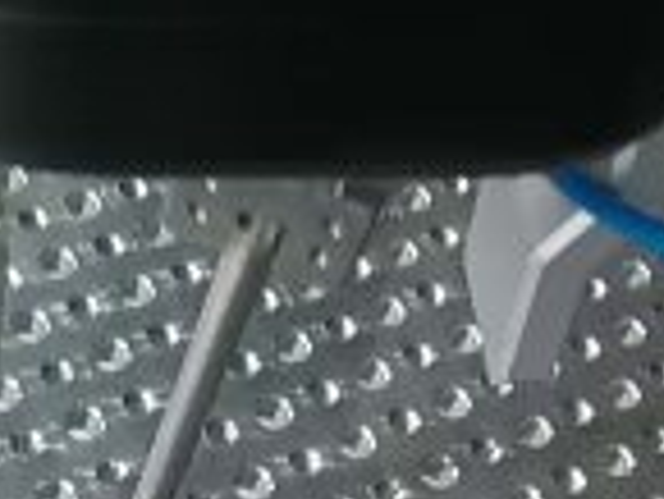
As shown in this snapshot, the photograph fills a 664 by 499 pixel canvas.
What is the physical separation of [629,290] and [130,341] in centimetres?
13.5

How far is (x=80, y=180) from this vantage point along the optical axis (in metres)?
0.347

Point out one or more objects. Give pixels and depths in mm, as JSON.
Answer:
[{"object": "post", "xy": [194, 409], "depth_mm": 250}]

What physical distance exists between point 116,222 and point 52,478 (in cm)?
7.3

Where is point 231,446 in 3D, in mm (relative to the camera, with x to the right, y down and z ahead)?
(-23, 45, 313)

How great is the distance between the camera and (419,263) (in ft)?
1.184

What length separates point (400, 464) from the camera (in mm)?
323

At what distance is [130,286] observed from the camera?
0.333 metres

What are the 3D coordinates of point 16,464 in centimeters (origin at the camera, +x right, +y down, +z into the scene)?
(-6.8, 4.7, 29.5)

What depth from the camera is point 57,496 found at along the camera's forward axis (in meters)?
0.293

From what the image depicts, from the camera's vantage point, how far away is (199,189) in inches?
13.67

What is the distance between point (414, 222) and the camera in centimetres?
37.0

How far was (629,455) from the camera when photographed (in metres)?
0.343
